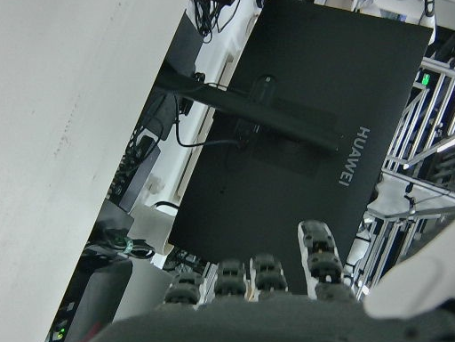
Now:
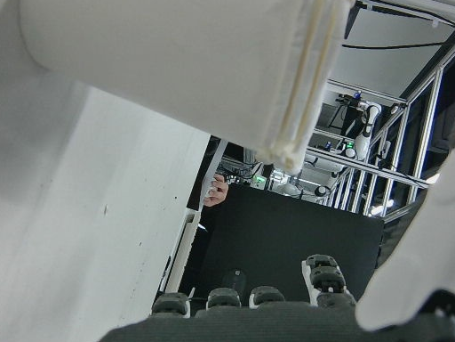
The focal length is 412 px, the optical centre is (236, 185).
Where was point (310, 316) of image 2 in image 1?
on the gripper
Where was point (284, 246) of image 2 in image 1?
[321, 54]
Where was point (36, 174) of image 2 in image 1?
out of view
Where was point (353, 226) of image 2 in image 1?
[398, 34]
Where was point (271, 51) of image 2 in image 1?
out of view
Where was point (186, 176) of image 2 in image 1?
out of view
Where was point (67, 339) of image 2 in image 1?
out of view
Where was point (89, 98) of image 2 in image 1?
out of view
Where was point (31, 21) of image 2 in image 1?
out of view
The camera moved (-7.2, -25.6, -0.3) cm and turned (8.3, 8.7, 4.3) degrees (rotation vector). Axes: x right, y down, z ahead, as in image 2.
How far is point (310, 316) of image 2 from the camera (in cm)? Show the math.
Same point in image 1: it moves with the camera, so can't triangulate
Depth: about 9.7 cm
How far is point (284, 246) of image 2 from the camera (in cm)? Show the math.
Same point in image 1: (321, 54)
Lens distortion: small
Without the rotation = (321, 54) rotated by (-8.3, -8.7, -4.3) degrees = (248, 116)
Shift in y = 116 - 246 = -130 px
Pixels from centre = 116 - 185 = -69 px
Depth = (focal length * move down - pixels from centre * move ahead) / shift = (412 * (-25.6) - (-69) * (-0.3)) / (-130) = (-10547.2 - 20.7) / (-130) = -10567.9 / (-130) = 81.3 cm
